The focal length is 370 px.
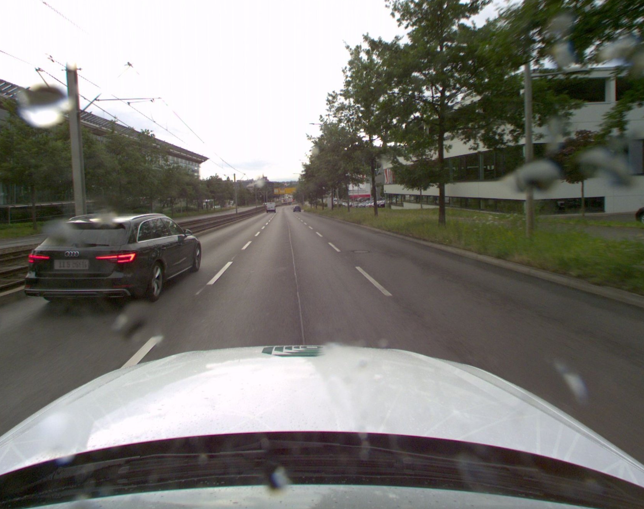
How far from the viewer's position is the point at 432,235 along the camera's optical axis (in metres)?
14.2

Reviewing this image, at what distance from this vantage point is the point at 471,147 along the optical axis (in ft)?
54.8

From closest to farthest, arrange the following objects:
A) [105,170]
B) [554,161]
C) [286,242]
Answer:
[286,242] < [554,161] < [105,170]

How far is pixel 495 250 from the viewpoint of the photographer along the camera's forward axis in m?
9.74

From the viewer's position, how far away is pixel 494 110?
42.2 ft

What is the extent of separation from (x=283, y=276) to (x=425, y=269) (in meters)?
3.28

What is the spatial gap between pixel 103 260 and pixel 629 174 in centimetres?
3514

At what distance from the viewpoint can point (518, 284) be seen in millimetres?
7290

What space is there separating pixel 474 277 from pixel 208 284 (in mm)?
5261

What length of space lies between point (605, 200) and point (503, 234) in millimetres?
24207

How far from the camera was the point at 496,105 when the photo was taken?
12536 millimetres

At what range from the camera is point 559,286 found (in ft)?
23.2

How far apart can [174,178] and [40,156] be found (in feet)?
107

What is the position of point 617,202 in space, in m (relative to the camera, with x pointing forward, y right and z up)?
(28.98, 21.18, 3.90)

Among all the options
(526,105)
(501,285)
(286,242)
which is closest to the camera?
(501,285)

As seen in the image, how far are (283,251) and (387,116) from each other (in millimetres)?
7598

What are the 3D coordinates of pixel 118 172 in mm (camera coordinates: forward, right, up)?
(45537, -26592, 10368)

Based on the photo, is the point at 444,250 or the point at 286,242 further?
the point at 286,242

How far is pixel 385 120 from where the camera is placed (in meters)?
14.9

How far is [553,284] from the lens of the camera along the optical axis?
728cm

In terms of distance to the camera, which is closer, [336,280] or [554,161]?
[336,280]

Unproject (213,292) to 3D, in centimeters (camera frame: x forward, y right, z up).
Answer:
(669, -196, -67)

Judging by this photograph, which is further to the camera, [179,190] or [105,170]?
[179,190]
